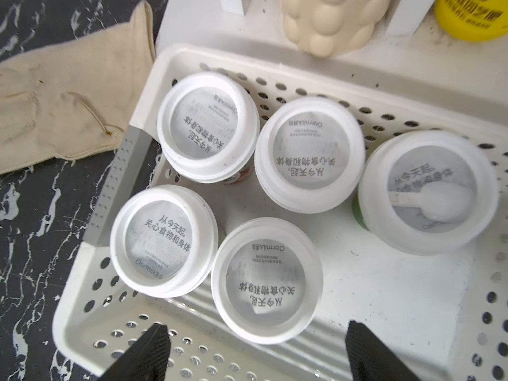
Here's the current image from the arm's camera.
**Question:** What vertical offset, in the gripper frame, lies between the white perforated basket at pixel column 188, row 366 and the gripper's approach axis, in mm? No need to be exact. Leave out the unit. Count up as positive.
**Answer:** -86

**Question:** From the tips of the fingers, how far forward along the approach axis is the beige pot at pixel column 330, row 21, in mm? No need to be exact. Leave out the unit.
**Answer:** 153

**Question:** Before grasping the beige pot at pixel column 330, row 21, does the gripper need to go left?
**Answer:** no

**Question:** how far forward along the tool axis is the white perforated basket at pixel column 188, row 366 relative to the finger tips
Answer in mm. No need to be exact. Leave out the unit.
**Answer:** 38

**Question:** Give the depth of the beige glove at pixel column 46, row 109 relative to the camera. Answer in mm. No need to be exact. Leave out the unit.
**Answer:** 260

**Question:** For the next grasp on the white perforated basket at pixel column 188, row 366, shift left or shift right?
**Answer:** left

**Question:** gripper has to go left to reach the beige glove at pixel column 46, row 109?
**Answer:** yes

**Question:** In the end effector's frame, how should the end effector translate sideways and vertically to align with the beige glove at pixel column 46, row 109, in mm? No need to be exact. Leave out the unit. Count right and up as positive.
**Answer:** (-242, 61)

